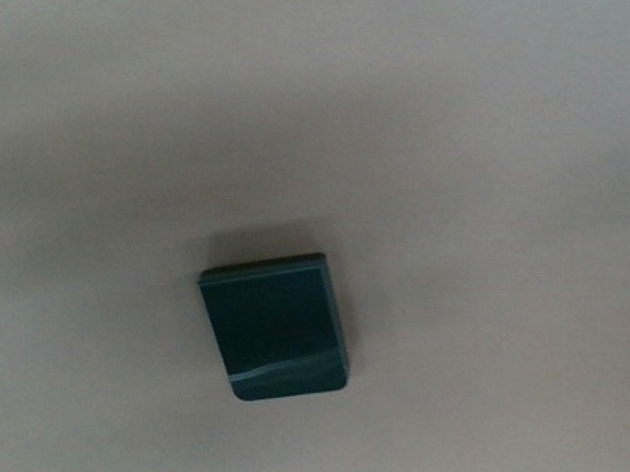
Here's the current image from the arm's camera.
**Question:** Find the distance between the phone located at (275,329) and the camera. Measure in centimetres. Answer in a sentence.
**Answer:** From the viewpoint of this photo, the phone located at (275,329) is 34.4 cm away.

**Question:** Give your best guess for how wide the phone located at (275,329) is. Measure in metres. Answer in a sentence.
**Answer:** The real-world width of the phone located at (275,329) is close to 0.072 m.

